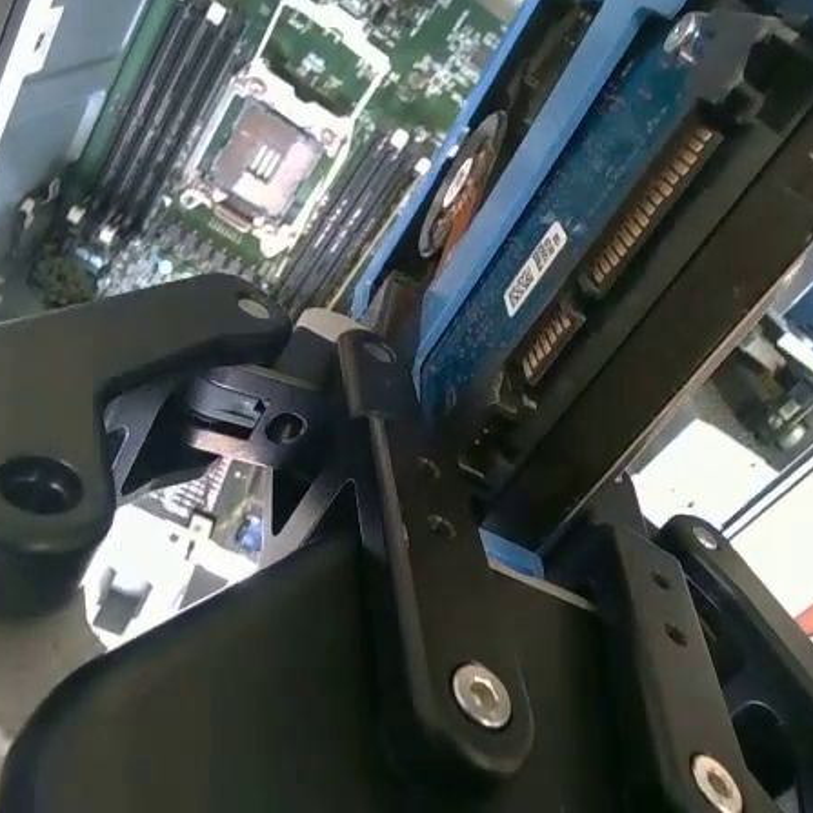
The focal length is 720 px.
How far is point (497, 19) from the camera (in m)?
0.396
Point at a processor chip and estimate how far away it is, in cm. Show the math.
Position in the image: (270, 157)
Opposite edges: (236, 207), (289, 122)
Apparent size = sqrt((289 - 236)**2 + (207 - 122)**2) = 100 px
Physical size ~ 6.2 cm
Distance = focal length * physical size / apparent size = 720 * 6.2 / 100 = 44.6 cm
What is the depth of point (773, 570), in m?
0.415
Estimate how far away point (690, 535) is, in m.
0.115
